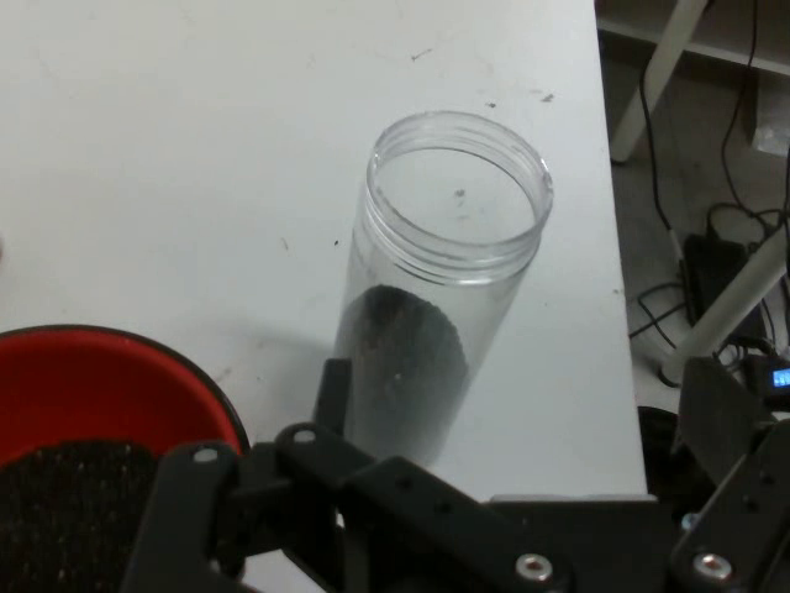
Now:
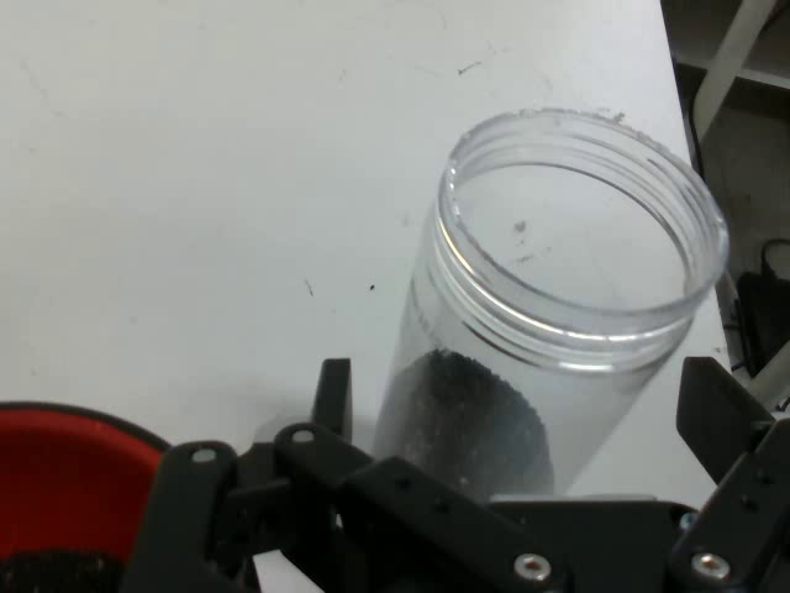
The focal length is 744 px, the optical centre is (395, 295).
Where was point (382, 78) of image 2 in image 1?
[346, 64]
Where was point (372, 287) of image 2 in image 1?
[336, 242]
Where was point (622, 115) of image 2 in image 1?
[552, 96]
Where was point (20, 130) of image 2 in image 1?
[37, 111]
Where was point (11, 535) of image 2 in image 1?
[59, 428]
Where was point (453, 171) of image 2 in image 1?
[376, 155]
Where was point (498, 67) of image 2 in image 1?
[446, 53]
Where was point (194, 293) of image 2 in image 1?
[190, 247]
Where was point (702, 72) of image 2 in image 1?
[653, 45]
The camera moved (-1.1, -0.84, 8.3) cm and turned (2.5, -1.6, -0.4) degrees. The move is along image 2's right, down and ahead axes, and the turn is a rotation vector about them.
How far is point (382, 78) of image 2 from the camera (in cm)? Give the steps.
Match in image 1: (346, 64)
Lens distortion: small
Without the rotation = (346, 64) rotated by (-2.5, 1.6, 0.4) degrees = (369, 99)
Parallax in y = 99 − 78 = 21 px
Pixels from centre = 99 − 295 = -196 px
Depth = (focal length × move down − pixels from centre × move ahead) ÷ parallax = (744 × (-0.84) − (-196) × 8.3) ÷ 21 = (-624.96 − (-1626.8)) ÷ 21 = 1001.84 ÷ 21 = 47.7 cm
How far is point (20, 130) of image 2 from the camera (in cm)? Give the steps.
Match in image 1: (37, 111)
Lens distortion: small
Without the rotation = (37, 111) rotated by (-2.5, 1.6, 0.4) degrees = (67, 145)
Parallax in x = 67 − 20 = 47 px
Pixels from centre = 67 − 395 = -328 px
Depth = (focal length × move right − pixels from centre × move ahead) ÷ parallax = (744 × (-1.1) − (-328) × 8.3) ÷ 47 = (-818.4 − (-2722.4)) ÷ 47 = 1904 ÷ 47 = 40.5 cm
